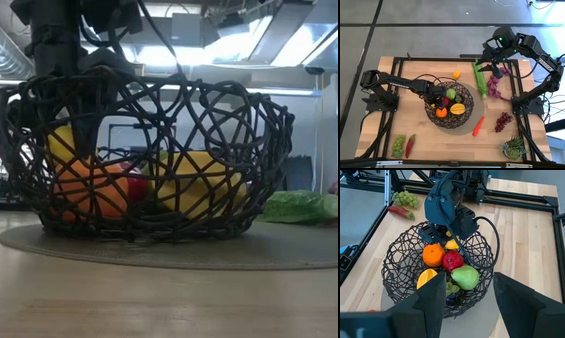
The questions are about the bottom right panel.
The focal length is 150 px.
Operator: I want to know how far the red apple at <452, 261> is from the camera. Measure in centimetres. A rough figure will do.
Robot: 47 centimeters
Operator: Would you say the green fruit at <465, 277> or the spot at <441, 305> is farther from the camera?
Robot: the green fruit at <465, 277>
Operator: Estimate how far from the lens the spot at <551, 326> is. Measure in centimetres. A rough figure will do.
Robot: 5 centimeters
